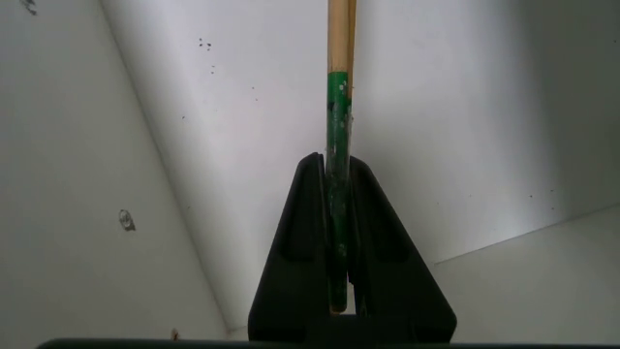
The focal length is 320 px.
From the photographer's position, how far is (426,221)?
0.684 ft

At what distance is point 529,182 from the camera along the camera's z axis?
211 mm

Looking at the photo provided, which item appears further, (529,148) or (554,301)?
(529,148)

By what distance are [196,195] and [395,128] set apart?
13.5 centimetres

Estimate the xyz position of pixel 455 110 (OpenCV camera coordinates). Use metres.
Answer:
(0.095, -0.040, 0.206)

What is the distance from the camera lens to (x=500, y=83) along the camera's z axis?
0.206 m

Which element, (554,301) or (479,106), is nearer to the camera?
(554,301)

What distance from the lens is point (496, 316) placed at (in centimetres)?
15.7

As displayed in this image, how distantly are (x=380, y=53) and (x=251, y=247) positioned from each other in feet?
0.487

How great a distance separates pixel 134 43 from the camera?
190mm

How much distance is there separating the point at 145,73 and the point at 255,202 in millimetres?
103

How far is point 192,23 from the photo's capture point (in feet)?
0.627

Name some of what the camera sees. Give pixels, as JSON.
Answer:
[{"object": "chopstick", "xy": [340, 58]}]

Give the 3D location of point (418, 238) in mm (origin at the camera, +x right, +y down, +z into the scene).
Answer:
(72, 44, 208)

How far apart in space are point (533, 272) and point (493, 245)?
0.034m

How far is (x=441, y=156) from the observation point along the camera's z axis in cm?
20.7

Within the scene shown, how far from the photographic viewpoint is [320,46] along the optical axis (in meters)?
0.197
